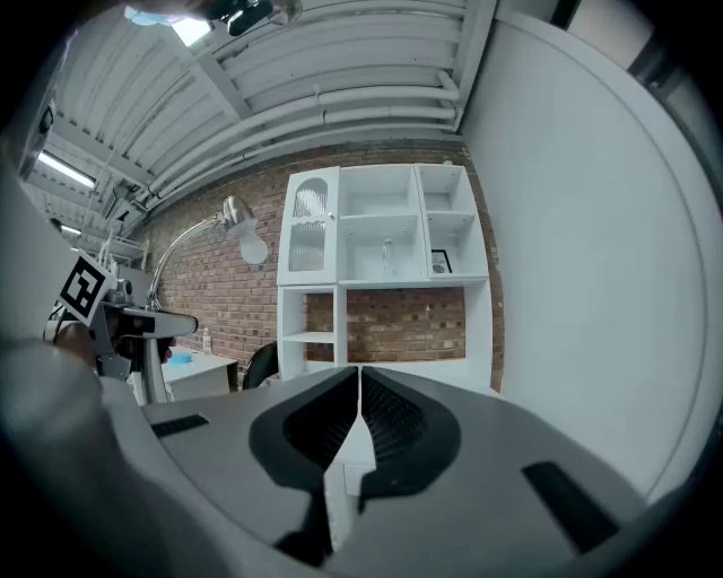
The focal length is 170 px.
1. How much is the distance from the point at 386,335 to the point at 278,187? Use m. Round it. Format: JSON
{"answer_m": 1.41}
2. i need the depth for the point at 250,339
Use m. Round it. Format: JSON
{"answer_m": 1.06}
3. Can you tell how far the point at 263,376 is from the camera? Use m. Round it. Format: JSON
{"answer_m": 0.63}
